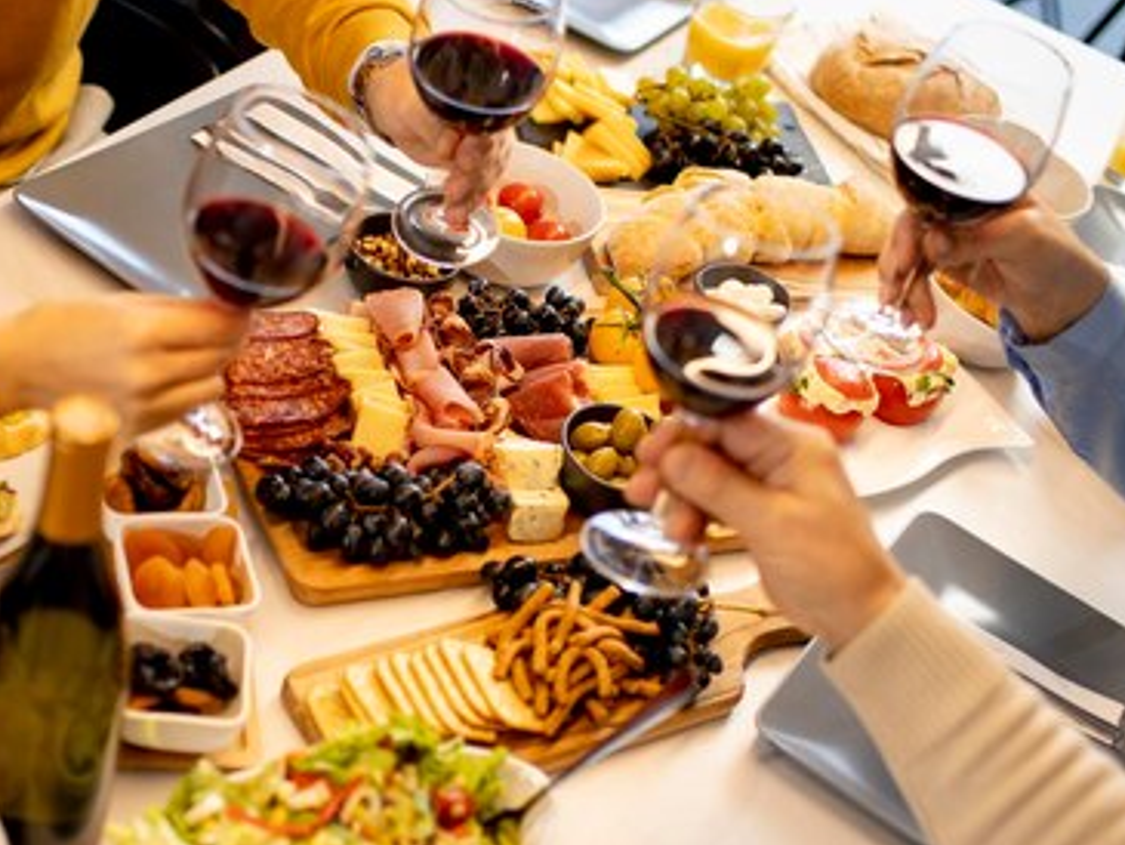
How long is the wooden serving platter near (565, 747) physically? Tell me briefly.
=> It comes to about 35.4 centimeters.
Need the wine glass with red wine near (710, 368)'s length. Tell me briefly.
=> Around 23.9 centimeters, longest side.
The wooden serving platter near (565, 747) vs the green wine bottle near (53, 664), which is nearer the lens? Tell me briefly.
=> The green wine bottle is closest.
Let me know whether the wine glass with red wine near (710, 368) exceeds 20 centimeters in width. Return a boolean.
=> false
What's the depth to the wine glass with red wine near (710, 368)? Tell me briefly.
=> About 118.9 centimeters.
